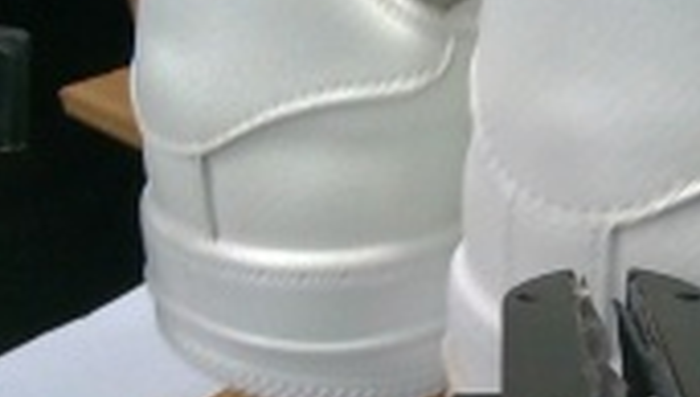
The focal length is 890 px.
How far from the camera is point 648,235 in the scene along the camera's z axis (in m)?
0.118

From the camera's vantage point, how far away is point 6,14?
130.5 cm

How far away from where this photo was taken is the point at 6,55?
0.569 feet

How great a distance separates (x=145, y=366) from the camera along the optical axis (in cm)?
53.9

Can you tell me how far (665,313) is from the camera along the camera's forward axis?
0.090 meters

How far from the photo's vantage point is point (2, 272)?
1390 millimetres
